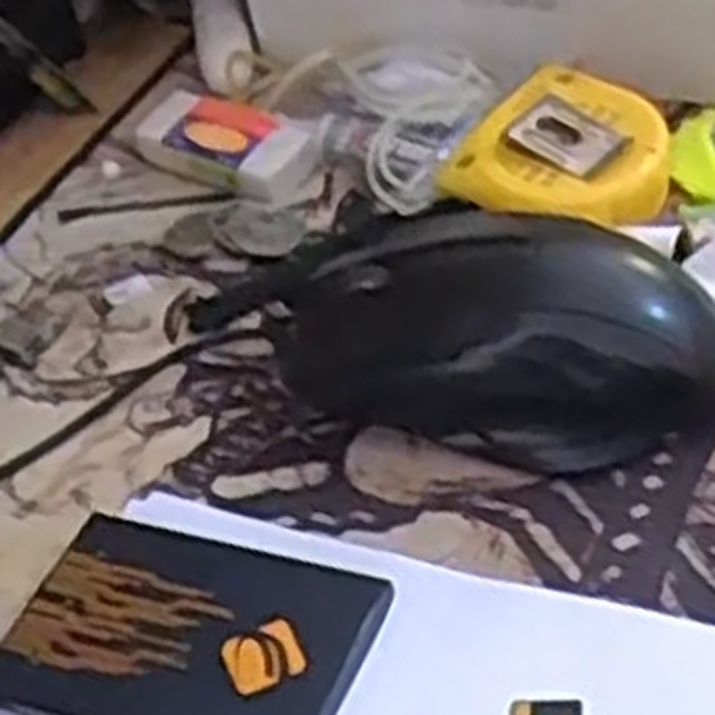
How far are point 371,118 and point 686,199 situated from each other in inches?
3.91

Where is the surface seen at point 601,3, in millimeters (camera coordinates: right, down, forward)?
(71, -103, 440)

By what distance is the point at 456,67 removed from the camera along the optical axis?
1.532 feet

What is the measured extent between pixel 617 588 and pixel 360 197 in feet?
0.534

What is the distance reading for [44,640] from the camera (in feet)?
1.059

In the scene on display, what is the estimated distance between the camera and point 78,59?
1.738 ft

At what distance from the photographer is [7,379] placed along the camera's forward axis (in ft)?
1.314

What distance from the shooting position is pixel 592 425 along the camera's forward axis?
34.2 centimetres

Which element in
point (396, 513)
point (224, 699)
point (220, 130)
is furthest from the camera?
point (220, 130)

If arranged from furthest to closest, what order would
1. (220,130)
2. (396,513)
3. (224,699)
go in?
(220,130) > (396,513) > (224,699)

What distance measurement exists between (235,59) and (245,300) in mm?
102

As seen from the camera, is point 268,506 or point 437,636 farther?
point 268,506

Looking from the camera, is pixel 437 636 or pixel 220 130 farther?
pixel 220 130

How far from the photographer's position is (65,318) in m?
0.417

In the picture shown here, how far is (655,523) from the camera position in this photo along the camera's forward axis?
33.0 centimetres

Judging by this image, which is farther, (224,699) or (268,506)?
(268,506)

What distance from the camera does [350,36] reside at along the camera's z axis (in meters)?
0.475

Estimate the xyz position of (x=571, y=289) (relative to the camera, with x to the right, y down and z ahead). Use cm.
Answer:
(5.0, -1.6, 34.6)

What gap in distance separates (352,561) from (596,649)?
2.35 inches

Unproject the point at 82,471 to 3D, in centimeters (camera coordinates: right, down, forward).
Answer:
(-6.8, 2.9, 37.1)

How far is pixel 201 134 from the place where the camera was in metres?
0.451

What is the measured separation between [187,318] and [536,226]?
3.99 inches

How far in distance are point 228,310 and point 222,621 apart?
112 mm
